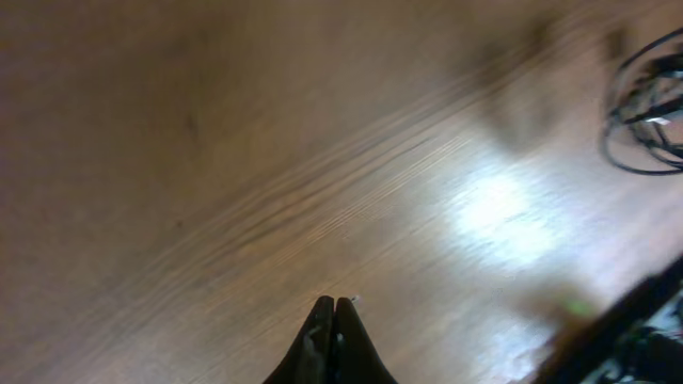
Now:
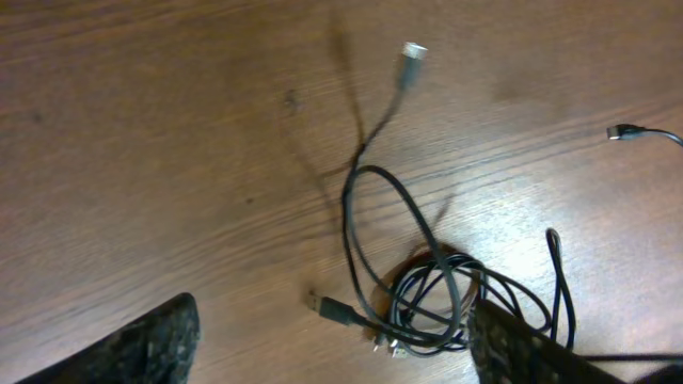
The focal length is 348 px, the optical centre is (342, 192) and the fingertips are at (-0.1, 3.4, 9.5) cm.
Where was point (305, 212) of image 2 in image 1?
[236, 221]
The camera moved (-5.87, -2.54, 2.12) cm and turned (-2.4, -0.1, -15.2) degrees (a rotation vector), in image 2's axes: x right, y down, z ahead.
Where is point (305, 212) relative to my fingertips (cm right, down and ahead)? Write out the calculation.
In image 1: (236, 221)
Lens distortion: small
Without the rotation = (236, 221) rotated by (2.4, 0.1, 15.2) degrees = (235, 178)
Parallax in x = 235 - 305 = -70 px
Pixels from centre = 235 - 342 = -107 px
Depth = (focal length × move right - pixels from centre × move ahead) / parallax = (348 × (-5.87) - (-107) × 2.12) / (-70) = (-2042.76 - (-226.84)) / (-70) = -1815.92 / (-70) = 25.9 cm
Right of the camera = (x - centre x) × depth / focal length = (305 - 342) × 25.9 / 348 = -2.8 cm
Down from the camera = (y - centre y) × depth / focal length = (212 - 192) × 25.9 / 348 = 1.5 cm
Offset = (right, down, depth) - fingertips = (-2.8, 1.5, 25.9) - (-0.1, 3.4, 9.5) = (-2.7, -1.9, 16.4) cm
Between the fingers? no
